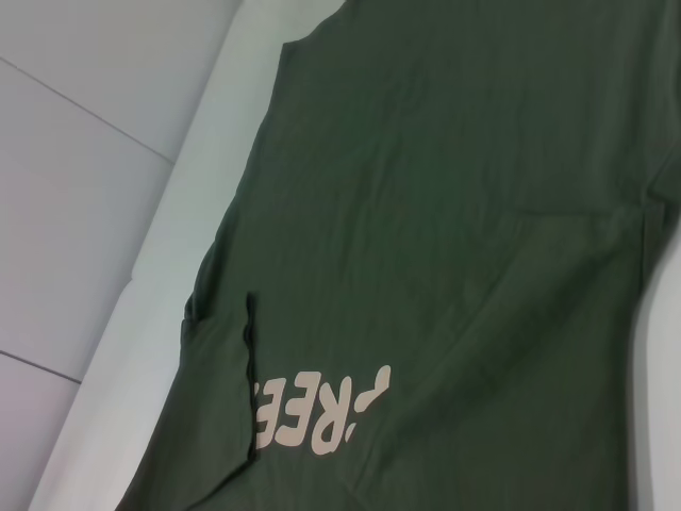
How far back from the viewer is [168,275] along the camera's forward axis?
2.737ft

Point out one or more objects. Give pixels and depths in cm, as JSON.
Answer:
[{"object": "lettering", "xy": [308, 412], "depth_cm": 43.7}]

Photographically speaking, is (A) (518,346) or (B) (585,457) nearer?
(B) (585,457)

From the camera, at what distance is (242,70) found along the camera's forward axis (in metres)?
1.018

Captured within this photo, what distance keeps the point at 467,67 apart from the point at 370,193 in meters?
0.119

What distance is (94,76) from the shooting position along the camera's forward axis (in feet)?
3.423

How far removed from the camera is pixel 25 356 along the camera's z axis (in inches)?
35.32

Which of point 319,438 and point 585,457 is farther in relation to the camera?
point 319,438

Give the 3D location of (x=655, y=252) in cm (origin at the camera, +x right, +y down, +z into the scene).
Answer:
(13.6, -0.2, 28.5)

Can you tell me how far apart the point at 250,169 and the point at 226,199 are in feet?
0.192

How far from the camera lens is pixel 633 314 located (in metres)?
0.281

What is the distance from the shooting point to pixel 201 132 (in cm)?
104.1

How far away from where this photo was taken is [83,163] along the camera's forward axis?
1004 millimetres

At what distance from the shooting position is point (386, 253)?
45.3 cm

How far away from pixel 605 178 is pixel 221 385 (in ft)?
1.187

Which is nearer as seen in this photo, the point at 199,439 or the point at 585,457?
the point at 585,457

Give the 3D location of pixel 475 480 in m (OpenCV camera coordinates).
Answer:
(0.060, 0.104, 0.303)

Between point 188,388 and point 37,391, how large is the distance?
1.367 ft
